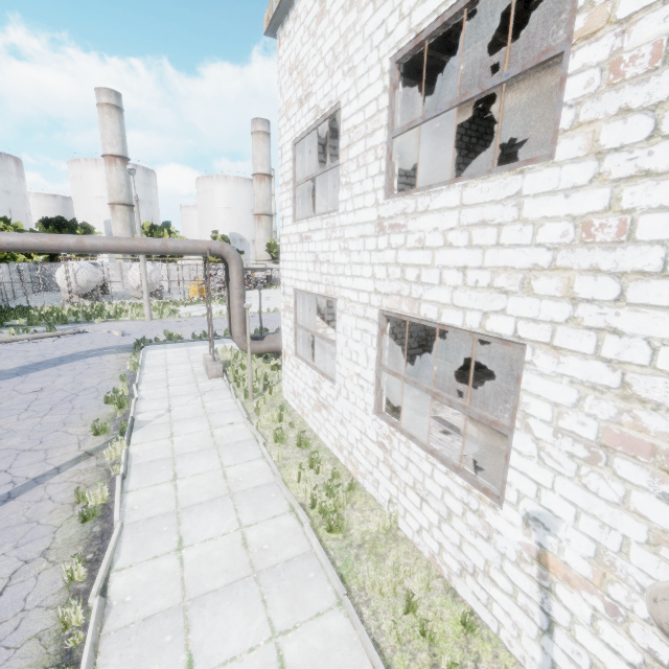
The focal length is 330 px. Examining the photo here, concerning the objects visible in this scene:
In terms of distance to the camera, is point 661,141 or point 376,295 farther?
point 376,295

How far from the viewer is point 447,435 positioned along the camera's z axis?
7164 millimetres

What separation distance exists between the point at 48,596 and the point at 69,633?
2.71ft

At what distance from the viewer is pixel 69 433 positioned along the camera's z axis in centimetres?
917

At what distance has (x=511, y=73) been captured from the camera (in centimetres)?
361

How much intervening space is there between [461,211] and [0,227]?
52727mm

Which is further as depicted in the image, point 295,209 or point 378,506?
point 295,209

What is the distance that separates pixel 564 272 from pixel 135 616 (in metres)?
6.79

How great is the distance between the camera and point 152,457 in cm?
815

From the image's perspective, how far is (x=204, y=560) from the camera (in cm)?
540

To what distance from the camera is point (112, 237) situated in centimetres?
1113

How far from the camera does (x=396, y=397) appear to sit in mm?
10320

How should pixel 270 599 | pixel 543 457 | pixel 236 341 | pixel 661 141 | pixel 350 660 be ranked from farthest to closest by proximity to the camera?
pixel 236 341 > pixel 270 599 > pixel 350 660 > pixel 543 457 > pixel 661 141

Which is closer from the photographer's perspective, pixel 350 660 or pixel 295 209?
pixel 350 660

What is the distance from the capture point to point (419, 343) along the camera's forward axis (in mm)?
13961

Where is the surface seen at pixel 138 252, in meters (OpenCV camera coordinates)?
(-6.76, -2.83, 11.53)

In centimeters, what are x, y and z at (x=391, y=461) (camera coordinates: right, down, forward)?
(106, 236, 620)

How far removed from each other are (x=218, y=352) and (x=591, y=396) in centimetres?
1614

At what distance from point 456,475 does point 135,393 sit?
10.9m

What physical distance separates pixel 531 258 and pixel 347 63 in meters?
5.51

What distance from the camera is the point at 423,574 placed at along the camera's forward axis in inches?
197

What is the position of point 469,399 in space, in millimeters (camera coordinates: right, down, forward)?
(4376, 2112, 10812)

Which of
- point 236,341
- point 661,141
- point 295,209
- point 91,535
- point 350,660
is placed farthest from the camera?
point 236,341
